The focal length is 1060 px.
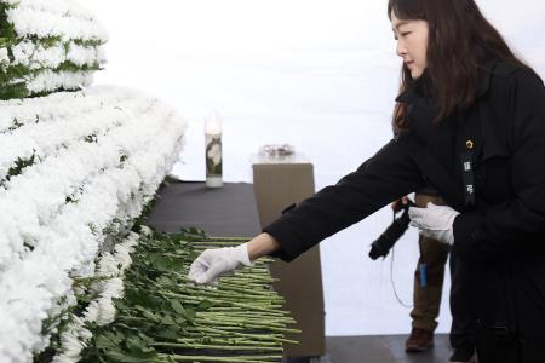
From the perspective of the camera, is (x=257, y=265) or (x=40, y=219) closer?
(x=40, y=219)

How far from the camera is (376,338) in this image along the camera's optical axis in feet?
23.3

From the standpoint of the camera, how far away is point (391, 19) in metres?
2.76

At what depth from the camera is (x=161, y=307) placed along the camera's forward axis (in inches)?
102

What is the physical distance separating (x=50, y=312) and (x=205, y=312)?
102cm

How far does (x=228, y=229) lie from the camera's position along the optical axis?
4147 millimetres

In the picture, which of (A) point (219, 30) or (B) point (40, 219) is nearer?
(B) point (40, 219)

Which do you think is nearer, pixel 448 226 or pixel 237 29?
pixel 448 226

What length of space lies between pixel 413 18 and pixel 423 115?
0.25 m

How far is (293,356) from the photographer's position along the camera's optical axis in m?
6.45

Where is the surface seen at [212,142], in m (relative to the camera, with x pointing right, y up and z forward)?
(-0.32, 0.21, 5.59)

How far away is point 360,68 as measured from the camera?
6.81 metres

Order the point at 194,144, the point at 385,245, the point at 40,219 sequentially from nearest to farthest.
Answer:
the point at 40,219, the point at 385,245, the point at 194,144

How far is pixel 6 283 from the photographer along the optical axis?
1.47 metres

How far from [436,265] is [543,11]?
1.76 m

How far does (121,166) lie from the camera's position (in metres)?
2.80

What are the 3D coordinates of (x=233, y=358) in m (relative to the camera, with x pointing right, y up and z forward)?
(-0.09, -0.40, 2.38)

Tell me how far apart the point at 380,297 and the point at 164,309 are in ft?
14.8

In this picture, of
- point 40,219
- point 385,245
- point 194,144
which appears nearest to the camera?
point 40,219

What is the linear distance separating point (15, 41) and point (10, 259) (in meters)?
1.34

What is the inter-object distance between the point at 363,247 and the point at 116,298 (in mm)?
4566

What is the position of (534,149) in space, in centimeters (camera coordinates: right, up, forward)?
(64, 8, 258)

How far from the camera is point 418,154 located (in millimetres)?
2816
